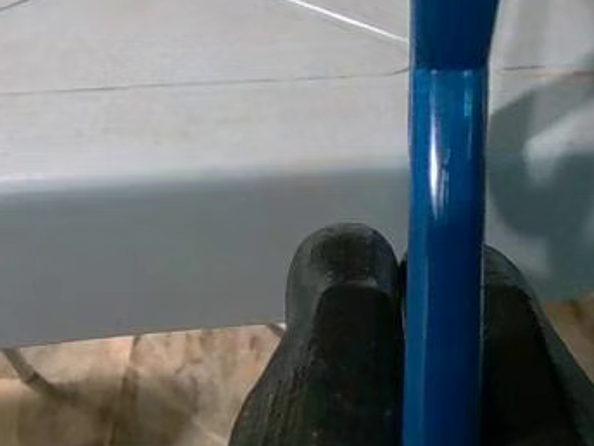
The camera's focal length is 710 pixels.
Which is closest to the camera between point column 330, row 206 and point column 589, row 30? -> point column 330, row 206
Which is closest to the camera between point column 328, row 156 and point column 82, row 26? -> point column 328, row 156
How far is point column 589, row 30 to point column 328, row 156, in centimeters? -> 9.6
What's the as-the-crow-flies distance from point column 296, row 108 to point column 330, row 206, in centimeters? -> 2.8
